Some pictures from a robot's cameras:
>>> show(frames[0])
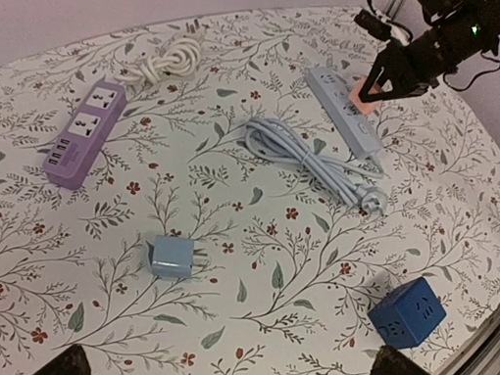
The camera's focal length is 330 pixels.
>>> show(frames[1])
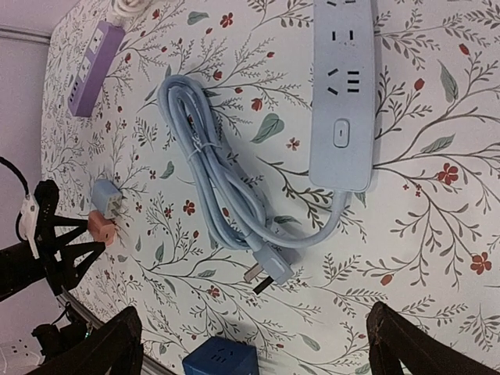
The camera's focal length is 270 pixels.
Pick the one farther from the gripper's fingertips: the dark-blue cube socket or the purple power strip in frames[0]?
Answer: the purple power strip
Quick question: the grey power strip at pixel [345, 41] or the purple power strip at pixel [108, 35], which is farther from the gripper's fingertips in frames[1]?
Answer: the purple power strip
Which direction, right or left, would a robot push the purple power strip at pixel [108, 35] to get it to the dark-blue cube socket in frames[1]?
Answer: right
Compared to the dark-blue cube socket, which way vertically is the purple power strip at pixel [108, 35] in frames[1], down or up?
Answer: up
